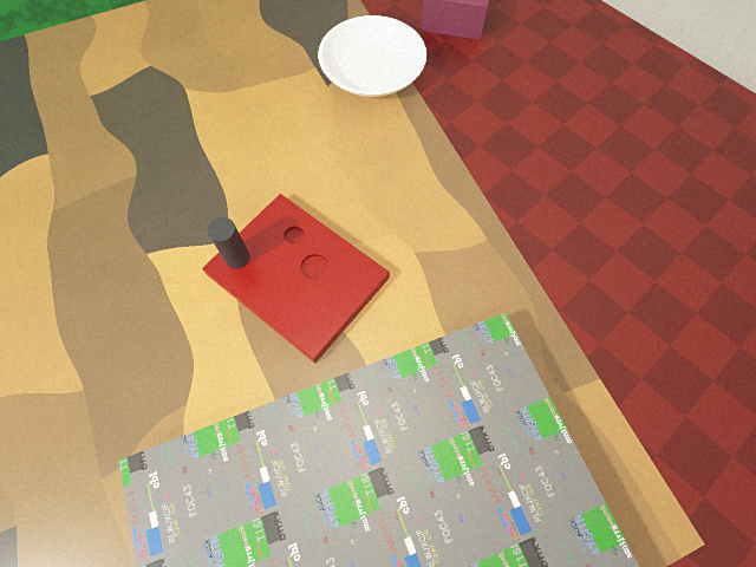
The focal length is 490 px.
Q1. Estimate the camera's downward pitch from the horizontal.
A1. about 66°

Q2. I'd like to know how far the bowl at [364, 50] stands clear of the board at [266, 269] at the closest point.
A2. about 4 inches

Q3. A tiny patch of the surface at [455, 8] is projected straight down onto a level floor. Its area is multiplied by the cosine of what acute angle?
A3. about 90°

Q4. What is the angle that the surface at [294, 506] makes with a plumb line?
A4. about 90°

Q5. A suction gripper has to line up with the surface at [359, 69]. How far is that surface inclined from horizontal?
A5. about 0°

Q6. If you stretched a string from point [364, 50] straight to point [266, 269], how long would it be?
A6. about 8 inches

